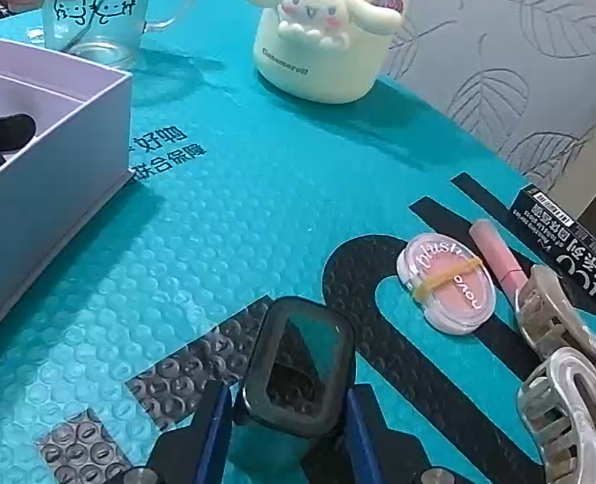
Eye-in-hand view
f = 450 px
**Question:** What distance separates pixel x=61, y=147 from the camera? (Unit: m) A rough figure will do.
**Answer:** 0.15 m.

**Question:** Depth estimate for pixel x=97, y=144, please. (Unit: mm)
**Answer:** 175 mm.

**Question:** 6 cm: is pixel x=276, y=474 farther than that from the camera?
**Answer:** Yes.

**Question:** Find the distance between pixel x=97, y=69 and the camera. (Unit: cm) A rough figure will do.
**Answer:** 18 cm.

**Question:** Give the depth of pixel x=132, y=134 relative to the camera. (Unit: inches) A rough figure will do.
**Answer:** 10 in.

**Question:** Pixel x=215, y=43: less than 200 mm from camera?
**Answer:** No.

